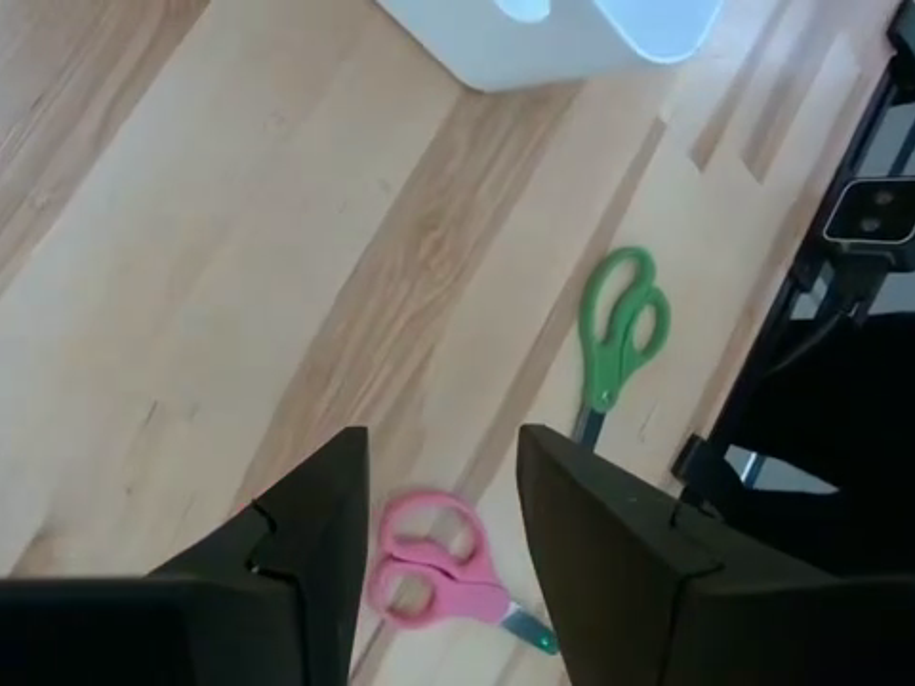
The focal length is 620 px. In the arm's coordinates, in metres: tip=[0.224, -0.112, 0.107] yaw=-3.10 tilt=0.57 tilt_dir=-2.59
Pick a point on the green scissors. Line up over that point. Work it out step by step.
Green scissors: at (614, 359)
Spot straight below the gripper: (257, 380)
Error right in the picture ≈ 0.171 m
Error up in the picture ≈ -0.001 m
Picture right, in the arm's axes = (cos(yaw), sin(yaw)) = (cos(-3.10), sin(-3.10)) = (-0.999, -0.042)
Picture up, in the arm's axes = (-sin(yaw), cos(yaw)) = (0.042, -0.999)
Move = error right × picture right + error up × picture up = 0.171 × (-0.999, -0.042) + (-0.001) × (0.042, -0.999) = (-0.171, -0.006) m
Goal = tip + move = (0.224, -0.112) + (-0.171, -0.006) = (0.053, -0.118) m
Distance to move = √((-0.171)² + (-0.006)²) = 0.171 m
Lined up before moving (within 0.02 m)? 0.171 ≥ 0.02, so no
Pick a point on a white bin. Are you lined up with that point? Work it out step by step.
White bin: at (513, 44)
Spot straight below the gripper: (257, 380)
Error right in the picture ≈ 0.071 m
Error up in the picture ≈ 0.108 m
Picture right, in the arm's axes = (cos(yaw), sin(yaw)) = (cos(-3.10), sin(-3.10)) = (-0.999, -0.042)
Picture up, in the arm's axes = (-sin(yaw), cos(yaw)) = (0.042, -0.999)
Move = error right × picture right + error up × picture up = 0.071 × (-0.999, -0.042) + 0.108 × (0.042, -0.999) = (-0.066, -0.111) m
Goal = tip + move = (0.224, -0.112) + (-0.066, -0.111) = (0.158, -0.223) m
Distance to move = √((-0.066)² + (-0.111)²) = 0.129 m
Lined up (within 0.02 m)? 0.129 ≥ 0.02, so no
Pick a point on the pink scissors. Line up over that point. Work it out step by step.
Pink scissors: at (471, 597)
Spot straight below the gripper: (257, 380)
Error right in the picture ≈ 0.095 m
Error up in the picture ≈ -0.103 m
Picture right, in the arm's axes = (cos(yaw), sin(yaw)) = (cos(-3.10), sin(-3.10)) = (-0.999, -0.042)
Picture up, in the arm's axes = (-sin(yaw), cos(yaw)) = (0.042, -0.999)
Move = error right × picture right + error up × picture up = 0.095 × (-0.999, -0.042) + (-0.103) × (0.042, -0.999) = (-0.099, 0.099) m
Goal = tip + move = (0.224, -0.112) + (-0.099, 0.099) = (0.125, -0.013) m
Distance to move = √((-0.099)² + 0.099²) = 0.140 m
Lined up before moving (within 0.02 m)? 0.140 ≥ 0.02, so no
